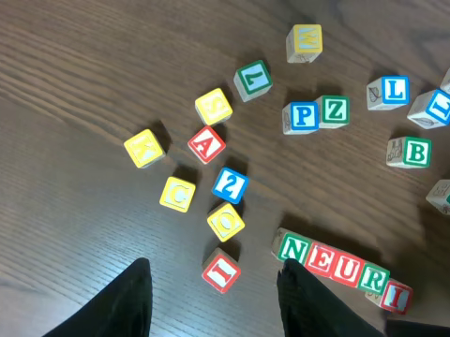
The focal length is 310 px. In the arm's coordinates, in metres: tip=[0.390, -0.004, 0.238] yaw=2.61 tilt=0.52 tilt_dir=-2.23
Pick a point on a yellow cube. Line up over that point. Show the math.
Yellow cube: pixel (224, 220)
Spot straight below the gripper: (195, 211)
Gap right in the image ≈ 0.028 m
Gap up in the image ≈ -0.007 m
Image right, in the arm's axes = (cos(yaw), sin(yaw)) = (cos(2.61), sin(2.61)) = (-0.862, 0.507)
Image up, in the arm's axes = (-sin(yaw), cos(yaw)) = (-0.507, -0.862)
Move = gap right × image right + gap up × image up = 0.028 × (-0.862, 0.507) + (-0.007) × (-0.507, -0.862) = (-0.021, 0.020) m
New position = tip + move = (0.390, -0.004) + (-0.021, 0.020) = (0.369, 0.016) m
Distance to move = √((-0.021)² + 0.020²) = 0.029 m
Lined up before moving (within 0.02 m)? 0.029 ≥ 0.02, so no
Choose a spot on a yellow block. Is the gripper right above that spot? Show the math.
Yellow block: pixel (142, 146)
Spot straight below the gripper: (195, 211)
Gap right in the image ≈ -0.056 m
Gap up in the image ≈ 0.067 m
Image right, in the arm's axes = (cos(yaw), sin(yaw)) = (cos(2.61), sin(2.61)) = (-0.862, 0.507)
Image up, in the arm's axes = (-sin(yaw), cos(yaw)) = (-0.507, -0.862)
Move = gap right × image right + gap up × image up = -0.056 × (-0.862, 0.507) + 0.067 × (-0.507, -0.862) = (0.014, -0.086) m
New position = tip + move = (0.390, -0.004) + (0.014, -0.086) = (0.404, -0.090) m
Distance to move = √(0.014² + (-0.086)²) = 0.087 m
Lined up (within 0.02 m)? 0.087 ≥ 0.02, so no
